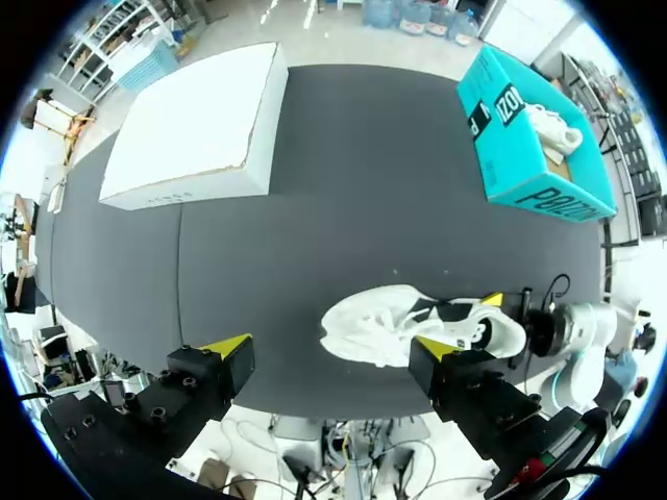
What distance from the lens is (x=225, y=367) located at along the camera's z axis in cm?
7.3

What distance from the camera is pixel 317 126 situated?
0.33 meters

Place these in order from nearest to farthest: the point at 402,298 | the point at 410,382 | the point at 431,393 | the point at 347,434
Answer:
the point at 431,393 < the point at 402,298 < the point at 410,382 < the point at 347,434

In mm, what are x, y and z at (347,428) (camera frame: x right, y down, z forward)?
(68, 883, 867)

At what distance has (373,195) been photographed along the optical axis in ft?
1.07

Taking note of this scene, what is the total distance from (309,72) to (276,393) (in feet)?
2.04

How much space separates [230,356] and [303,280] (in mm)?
244

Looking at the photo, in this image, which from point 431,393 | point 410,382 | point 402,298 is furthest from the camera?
point 410,382

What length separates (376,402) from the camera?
1.027 feet

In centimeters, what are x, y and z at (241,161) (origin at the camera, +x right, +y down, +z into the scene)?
(-11.1, -11.2, 23.0)

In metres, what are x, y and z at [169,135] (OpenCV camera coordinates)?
(-0.260, -0.189, 0.234)

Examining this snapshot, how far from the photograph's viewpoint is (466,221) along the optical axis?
321mm

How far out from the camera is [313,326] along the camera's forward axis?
0.32 metres

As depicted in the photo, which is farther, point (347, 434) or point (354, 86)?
point (347, 434)

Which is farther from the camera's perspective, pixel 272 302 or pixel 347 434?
pixel 347 434

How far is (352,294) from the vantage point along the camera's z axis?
1.051 feet

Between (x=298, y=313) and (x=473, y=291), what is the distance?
0.956 feet

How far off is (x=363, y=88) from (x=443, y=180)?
23.7 cm

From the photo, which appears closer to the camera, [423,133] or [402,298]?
[402,298]

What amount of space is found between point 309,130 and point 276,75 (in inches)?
4.93

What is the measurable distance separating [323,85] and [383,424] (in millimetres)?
1362

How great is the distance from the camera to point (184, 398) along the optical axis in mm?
48

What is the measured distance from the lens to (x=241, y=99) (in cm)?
23.4
